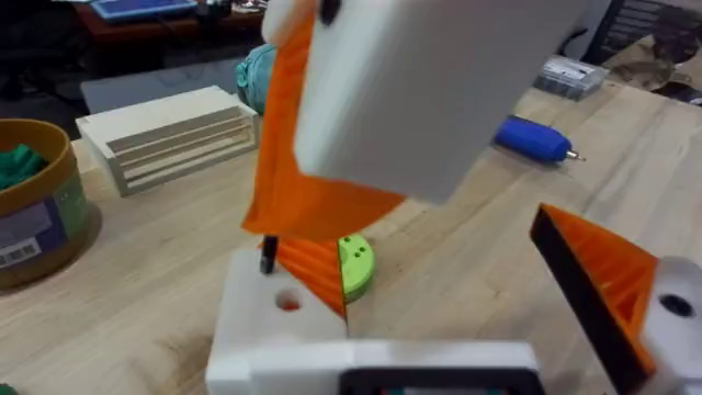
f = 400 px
- Say which is nearer to the lens: the thin black screw at pixel (267, 255) or the spot at pixel (531, 206).
- the thin black screw at pixel (267, 255)
- Determine whether the blue screwdriver at pixel (535, 139) is located at a distance greater than 1100 millimetres from the camera.
- no
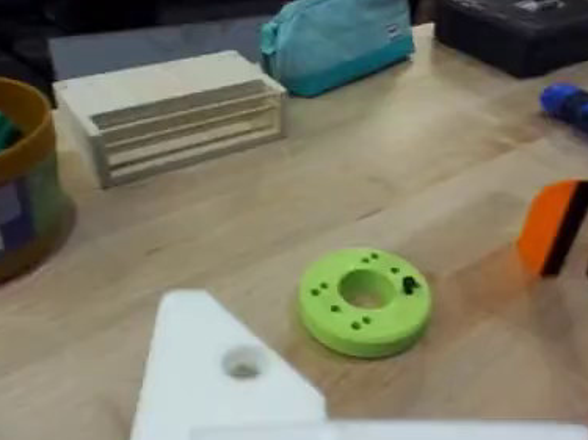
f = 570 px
- Say which is nearer to the lens: the spot at pixel (486, 183) or the spot at pixel (279, 21).
- the spot at pixel (486, 183)
- Determine whether the spot at pixel (337, 263) is located at a distance greater than 200 millimetres from the camera.
- yes
